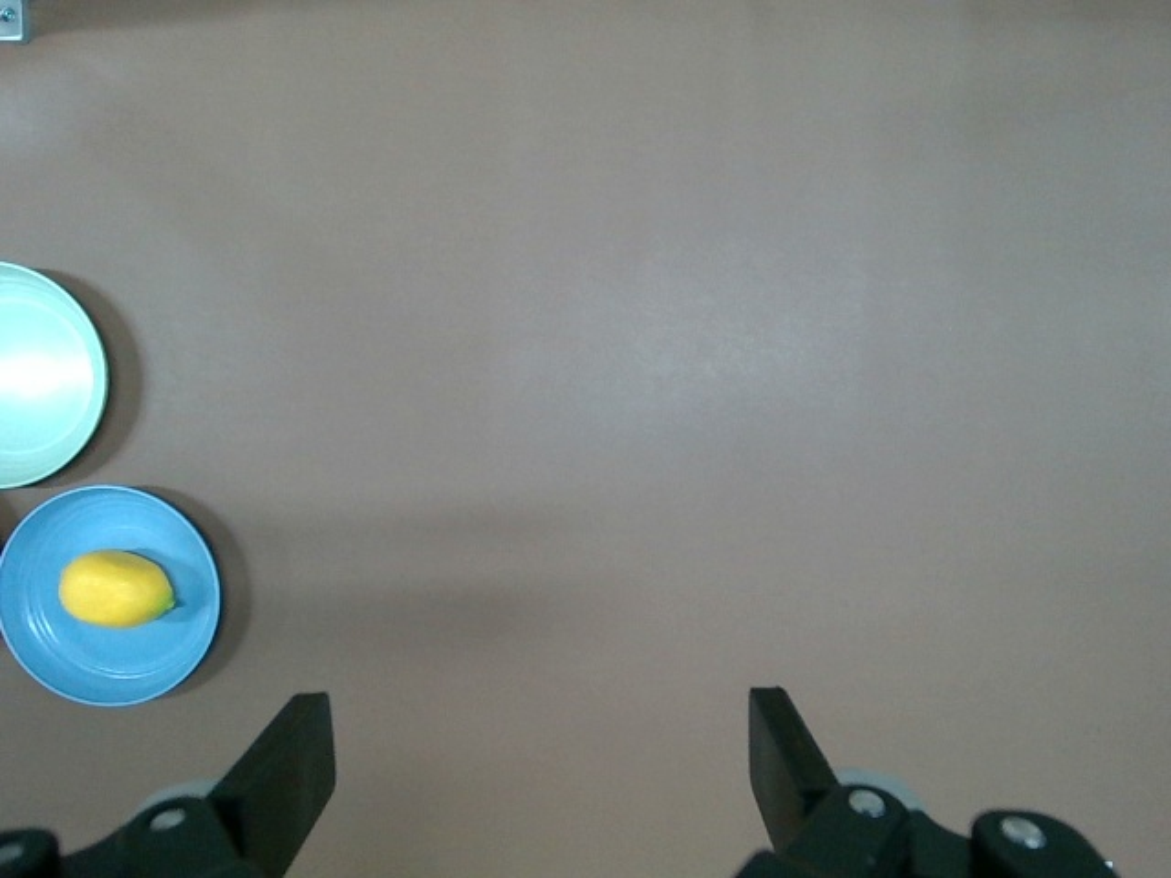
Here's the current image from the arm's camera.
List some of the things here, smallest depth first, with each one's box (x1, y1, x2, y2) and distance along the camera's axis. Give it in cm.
- yellow lemon: [59, 551, 176, 627], 59.7 cm
- mint green plate: [0, 262, 108, 488], 62.8 cm
- blue plate: [0, 487, 221, 706], 64.3 cm

